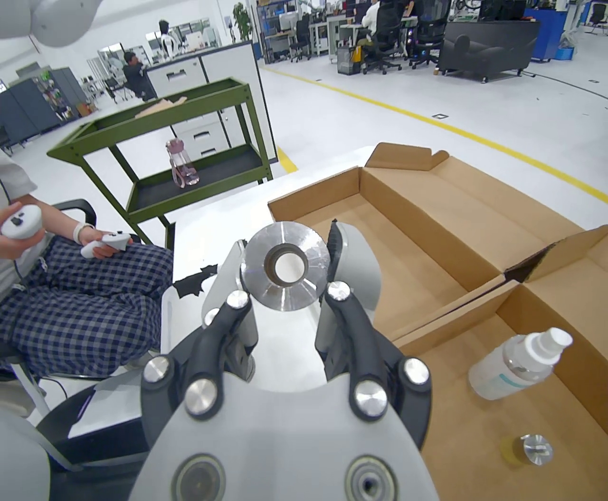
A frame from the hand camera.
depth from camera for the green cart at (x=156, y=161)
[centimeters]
About 264.8 cm.

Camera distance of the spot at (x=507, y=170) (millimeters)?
1410 mm, roughly.

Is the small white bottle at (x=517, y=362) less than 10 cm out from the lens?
no

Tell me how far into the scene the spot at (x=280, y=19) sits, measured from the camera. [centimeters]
Close to 481.9 cm.

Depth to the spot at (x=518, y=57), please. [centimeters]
It's 260.6 cm away.

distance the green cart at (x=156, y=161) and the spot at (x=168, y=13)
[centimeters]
Around 481.0 cm, point to point.

